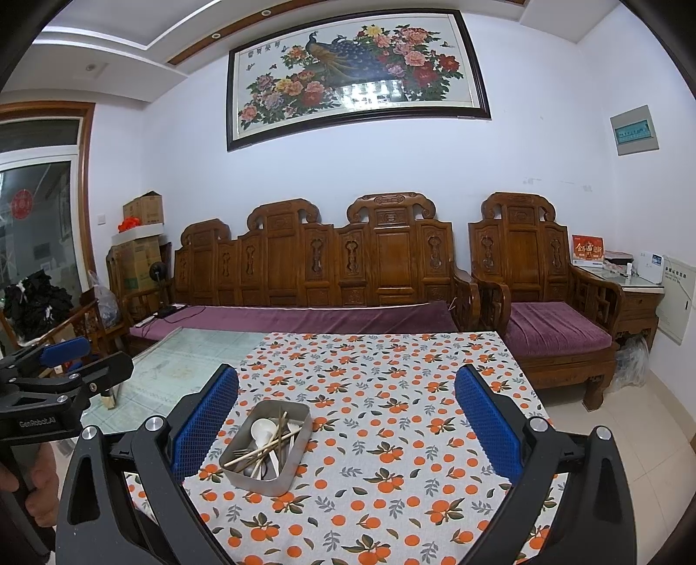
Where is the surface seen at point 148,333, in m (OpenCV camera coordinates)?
(-1.254, 0.254, 1.343)

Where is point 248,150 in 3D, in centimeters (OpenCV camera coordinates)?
(-69.6, -102.0, 162.2)

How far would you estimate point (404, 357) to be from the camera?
0.77 m

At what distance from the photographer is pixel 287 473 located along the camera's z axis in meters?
0.36

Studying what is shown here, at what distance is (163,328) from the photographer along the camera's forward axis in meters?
1.41

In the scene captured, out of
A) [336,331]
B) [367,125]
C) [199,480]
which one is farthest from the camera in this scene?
[367,125]

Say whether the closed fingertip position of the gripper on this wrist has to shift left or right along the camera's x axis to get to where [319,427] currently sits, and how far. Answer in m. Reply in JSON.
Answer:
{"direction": "left", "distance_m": 0.058}

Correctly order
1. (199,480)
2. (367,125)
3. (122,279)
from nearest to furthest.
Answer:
1. (199,480)
2. (367,125)
3. (122,279)

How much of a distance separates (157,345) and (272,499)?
93.9 centimetres

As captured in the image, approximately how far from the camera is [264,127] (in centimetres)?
154.0

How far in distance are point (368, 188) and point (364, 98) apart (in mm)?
619

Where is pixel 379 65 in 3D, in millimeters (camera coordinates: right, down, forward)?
(211, -1474, 1255)

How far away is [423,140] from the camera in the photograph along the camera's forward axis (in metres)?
1.37

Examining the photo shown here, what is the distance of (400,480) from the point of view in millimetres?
367

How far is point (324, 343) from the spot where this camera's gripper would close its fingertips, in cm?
79.0

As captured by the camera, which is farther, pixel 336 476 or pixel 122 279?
pixel 122 279

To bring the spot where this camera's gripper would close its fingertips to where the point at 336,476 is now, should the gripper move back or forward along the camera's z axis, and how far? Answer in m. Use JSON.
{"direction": "forward", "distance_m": 0.259}

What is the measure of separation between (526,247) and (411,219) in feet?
2.40

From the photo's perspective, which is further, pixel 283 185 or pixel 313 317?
pixel 283 185

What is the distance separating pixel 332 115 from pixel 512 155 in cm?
115.9

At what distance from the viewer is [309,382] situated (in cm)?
68.7

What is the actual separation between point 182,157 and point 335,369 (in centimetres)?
218.3

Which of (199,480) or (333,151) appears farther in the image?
(333,151)

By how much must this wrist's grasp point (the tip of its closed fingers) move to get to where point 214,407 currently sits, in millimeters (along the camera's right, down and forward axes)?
(-54, 9, -38)

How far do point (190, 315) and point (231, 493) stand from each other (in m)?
1.60

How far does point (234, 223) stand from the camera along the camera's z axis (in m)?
1.80

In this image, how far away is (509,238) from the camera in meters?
1.35
